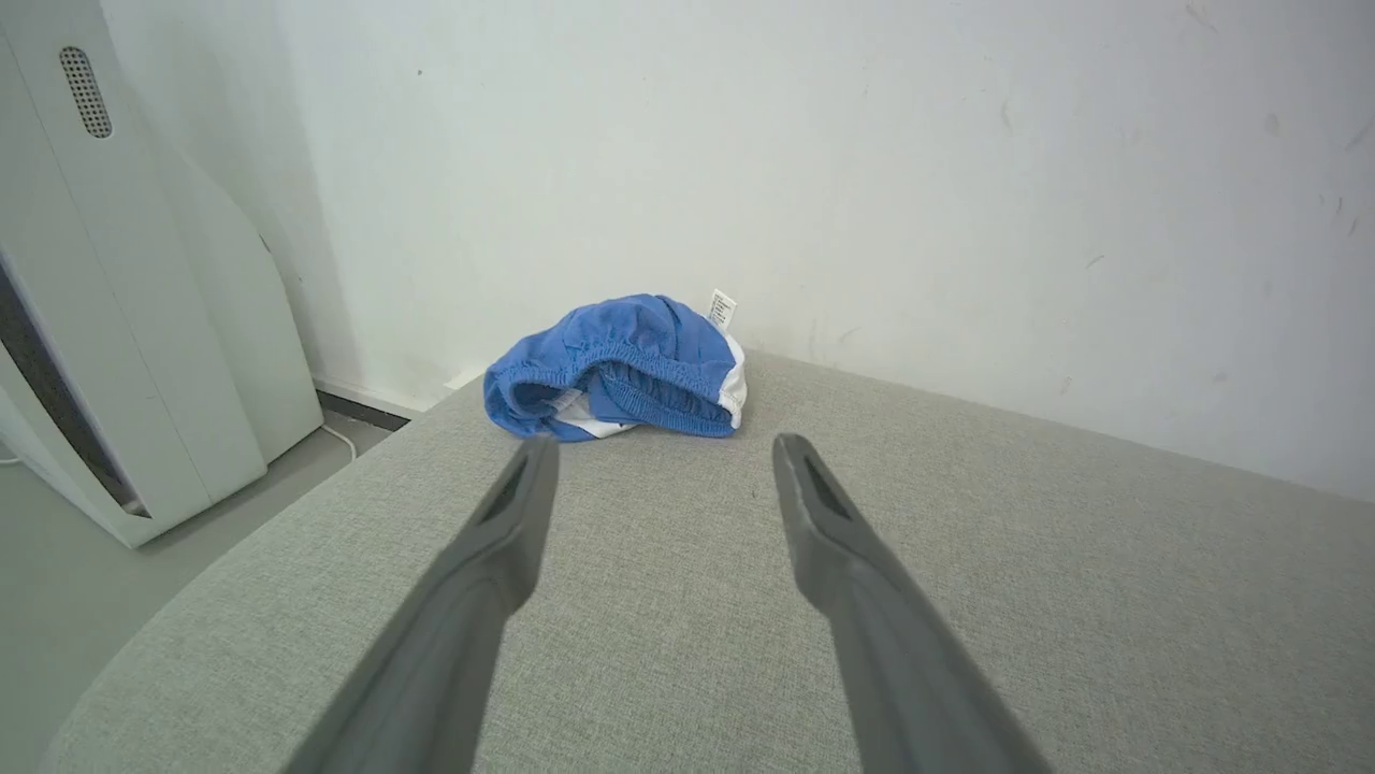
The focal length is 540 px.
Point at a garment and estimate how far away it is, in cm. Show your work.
Pixel: (617, 366)
Endpoints: (487, 371), (745, 364)
Size in pixels = √((745 − 487)² + (371 − 364)²) = 258 px
Actual size ≈ 17.8 cm
Distance = focal length × actual size ÷ size in pixels = 540 × 17.8 ÷ 258 = 37.3 cm
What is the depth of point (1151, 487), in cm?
35.9
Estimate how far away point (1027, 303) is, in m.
0.531
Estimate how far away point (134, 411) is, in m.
0.649
